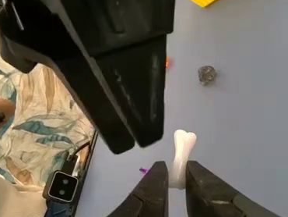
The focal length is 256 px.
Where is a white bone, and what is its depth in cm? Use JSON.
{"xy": [180, 157], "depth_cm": 10.6}
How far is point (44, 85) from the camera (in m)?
1.946
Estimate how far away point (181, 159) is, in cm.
10.5
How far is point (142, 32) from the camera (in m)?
0.075
